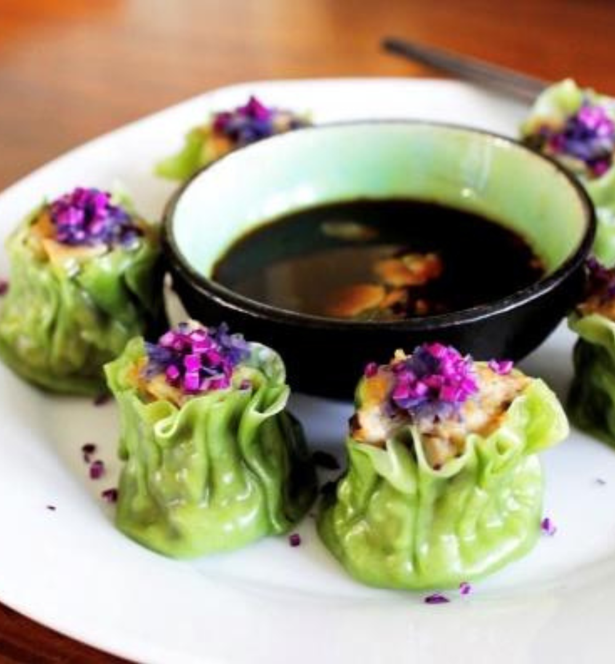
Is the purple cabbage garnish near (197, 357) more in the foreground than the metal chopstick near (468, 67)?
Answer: Yes
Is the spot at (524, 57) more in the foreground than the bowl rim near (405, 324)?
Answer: No
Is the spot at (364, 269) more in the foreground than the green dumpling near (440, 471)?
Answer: No
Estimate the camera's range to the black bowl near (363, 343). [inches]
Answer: 14.9 inches
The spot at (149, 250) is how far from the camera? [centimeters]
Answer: 41.9 centimeters
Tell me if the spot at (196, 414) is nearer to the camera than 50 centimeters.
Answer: Yes
